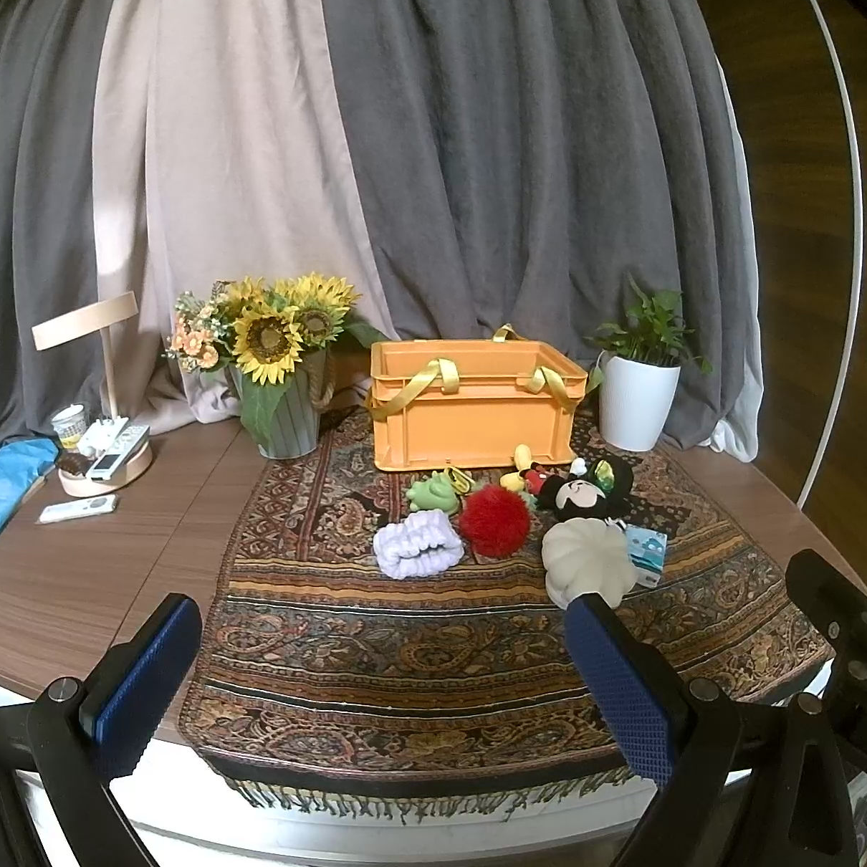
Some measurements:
**The lilac scrunchie is not as close as the white potted plant to which side edge of the photo, left or right?
a: left b: right**
b: right

**Suppose the lilac scrunchie gets the label 'larger item' and the orange crate at (474,408) gets 'smaller item'. Is that labeling mistaken?
a: yes b: no**
a: yes

**Which way should the camera pan to bring the white pumpkin cushion at (589,562) to the middle of the frame: left or right?
a: left b: right**
b: right

**If the image were mirrored left-to-right, which side would the white potted plant be on relative to the lilac scrunchie, right or left?
a: left b: right**
a: left

**Tapping the black mouse plush on its left edge sends it which way, away from the centre or toward the centre of the image?
a: away from the centre b: toward the centre**
a: away from the centre

**To get the black mouse plush more centred, should the arm rotate the camera a bit left?
a: yes b: no**
b: no

